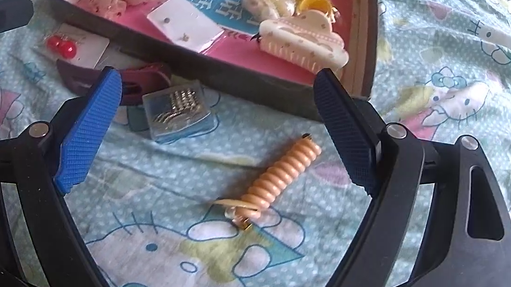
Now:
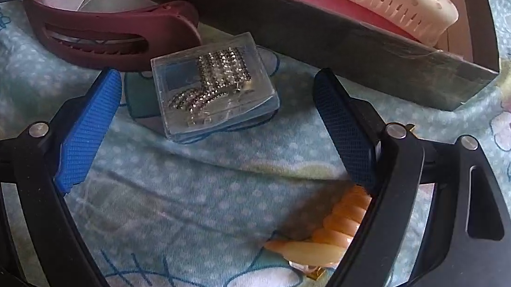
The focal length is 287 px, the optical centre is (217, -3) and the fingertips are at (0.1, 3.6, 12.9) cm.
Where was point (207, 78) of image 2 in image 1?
[174, 105]
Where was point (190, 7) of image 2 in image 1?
[165, 65]
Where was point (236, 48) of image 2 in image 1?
[191, 88]
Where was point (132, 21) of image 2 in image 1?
[130, 75]
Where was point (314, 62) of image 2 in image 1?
[243, 96]
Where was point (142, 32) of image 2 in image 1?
[137, 81]
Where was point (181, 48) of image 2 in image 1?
[160, 89]
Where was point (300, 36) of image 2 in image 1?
[229, 81]
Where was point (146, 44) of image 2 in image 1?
[139, 88]
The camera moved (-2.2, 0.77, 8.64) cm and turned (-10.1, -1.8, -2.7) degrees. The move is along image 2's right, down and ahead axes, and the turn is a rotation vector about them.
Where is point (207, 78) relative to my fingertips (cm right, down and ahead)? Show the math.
Match in image 1: (174, 105)
Lens distortion: too large to triangulate
Depth by eye ≈ 10.3 cm
Right of the camera = (x − centre x) × depth ÷ focal length = (207 − 217) × 10.3 ÷ 287 = -0.4 cm
Down from the camera = (y − centre y) × depth ÷ focal length = (78 − (-3)) × 10.3 ÷ 287 = 2.9 cm
Offset = (right, down, depth) − fingertips = (-0.4, 2.9, 10.3) − (0.1, 3.6, 12.9) = (-0.5, -0.7, -2.6) cm
Would the fingertips close on that exact spot? maybe
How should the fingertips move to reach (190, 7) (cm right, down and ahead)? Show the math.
Match in image 1: (165, 65)
Lens distortion: too large to triangulate
Depth by eye ≈ 12.9 cm
Right of the camera = (x − centre x) × depth ÷ focal length = (190 − 217) × 12.9 ÷ 287 = -1.2 cm
Down from the camera = (y − centre y) × depth ÷ focal length = (7 − (-3)) × 12.9 ÷ 287 = 0.4 cm
Offset = (right, down, depth) − fingertips = (-1.2, 0.4, 12.9) − (0.1, 3.6, 12.9) = (-1.3, -3.2, 0.0) cm
Would the fingertips close on that exact spot? no
